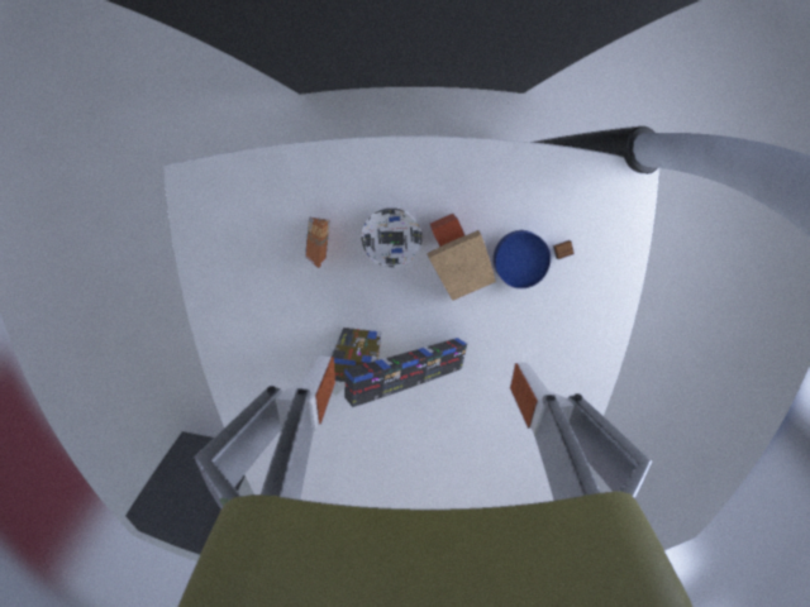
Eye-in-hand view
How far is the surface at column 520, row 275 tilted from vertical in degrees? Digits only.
90

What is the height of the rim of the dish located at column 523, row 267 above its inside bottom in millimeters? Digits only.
17

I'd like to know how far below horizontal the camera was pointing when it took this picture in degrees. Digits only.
67

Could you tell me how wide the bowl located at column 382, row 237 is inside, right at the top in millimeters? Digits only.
91

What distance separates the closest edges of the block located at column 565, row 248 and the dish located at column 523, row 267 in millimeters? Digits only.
14

